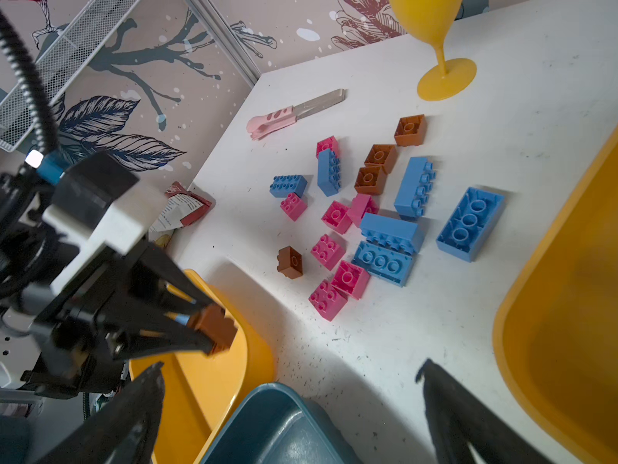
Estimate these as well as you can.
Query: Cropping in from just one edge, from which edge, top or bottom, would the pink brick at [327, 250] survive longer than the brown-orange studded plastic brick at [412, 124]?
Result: top
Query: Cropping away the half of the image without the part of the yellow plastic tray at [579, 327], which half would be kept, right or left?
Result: right
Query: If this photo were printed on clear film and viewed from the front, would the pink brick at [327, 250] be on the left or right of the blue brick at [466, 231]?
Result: left
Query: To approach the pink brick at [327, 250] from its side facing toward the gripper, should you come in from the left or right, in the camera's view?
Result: left
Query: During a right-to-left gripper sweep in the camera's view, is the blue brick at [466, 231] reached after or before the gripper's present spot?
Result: before
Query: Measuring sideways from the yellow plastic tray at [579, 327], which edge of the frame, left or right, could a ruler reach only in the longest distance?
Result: left
